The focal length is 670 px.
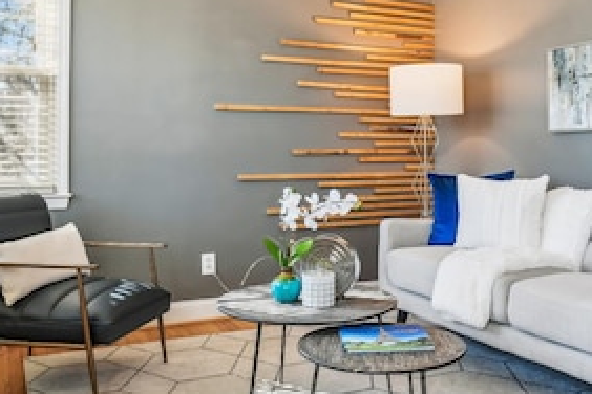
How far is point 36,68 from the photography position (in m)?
3.88

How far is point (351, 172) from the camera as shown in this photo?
464 centimetres

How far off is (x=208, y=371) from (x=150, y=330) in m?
0.92

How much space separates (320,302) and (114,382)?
1131 millimetres

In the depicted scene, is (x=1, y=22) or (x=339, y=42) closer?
(x=1, y=22)

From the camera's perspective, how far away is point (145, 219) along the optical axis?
4123mm

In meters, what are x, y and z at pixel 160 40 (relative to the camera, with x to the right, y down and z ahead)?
(-0.80, -0.95, 4.09)

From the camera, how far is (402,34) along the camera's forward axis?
4766 millimetres

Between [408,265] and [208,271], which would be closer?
[408,265]

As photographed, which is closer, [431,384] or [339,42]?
[431,384]

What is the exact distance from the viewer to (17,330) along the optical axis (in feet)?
9.78

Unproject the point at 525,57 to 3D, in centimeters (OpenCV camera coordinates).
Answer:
(143, -87, 399)

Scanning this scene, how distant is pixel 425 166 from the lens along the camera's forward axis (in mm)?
4888

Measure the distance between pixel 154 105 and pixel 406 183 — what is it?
1871 mm

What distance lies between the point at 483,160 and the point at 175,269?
211cm

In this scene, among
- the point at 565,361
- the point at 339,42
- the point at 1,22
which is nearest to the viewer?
the point at 565,361

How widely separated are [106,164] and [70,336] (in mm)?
1350

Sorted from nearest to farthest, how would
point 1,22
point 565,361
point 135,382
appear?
point 565,361
point 135,382
point 1,22

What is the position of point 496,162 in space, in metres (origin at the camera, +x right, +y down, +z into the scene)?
(1.32, -0.23, 4.29)

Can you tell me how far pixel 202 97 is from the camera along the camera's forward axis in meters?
4.21

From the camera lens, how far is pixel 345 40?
459 centimetres

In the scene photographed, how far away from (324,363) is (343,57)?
9.38ft

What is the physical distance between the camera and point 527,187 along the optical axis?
3.40m
